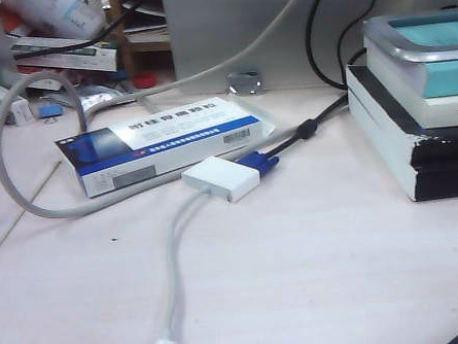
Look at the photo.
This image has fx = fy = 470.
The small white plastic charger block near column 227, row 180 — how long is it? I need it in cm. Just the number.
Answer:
6.3
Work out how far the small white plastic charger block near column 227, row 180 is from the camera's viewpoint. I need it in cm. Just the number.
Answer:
41.1
